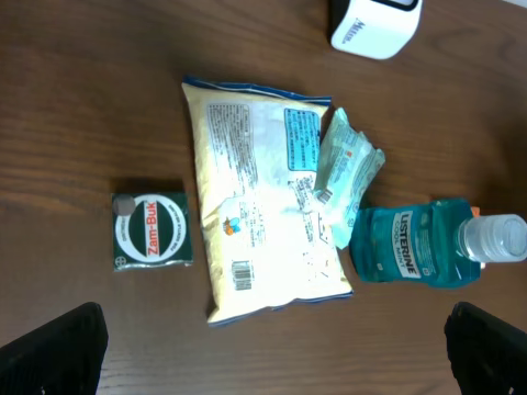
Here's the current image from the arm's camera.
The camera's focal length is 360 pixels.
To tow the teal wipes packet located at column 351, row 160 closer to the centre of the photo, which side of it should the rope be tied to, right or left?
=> left
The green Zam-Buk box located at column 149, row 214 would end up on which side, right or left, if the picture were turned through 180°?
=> right
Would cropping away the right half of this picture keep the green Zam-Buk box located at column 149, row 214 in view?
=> yes
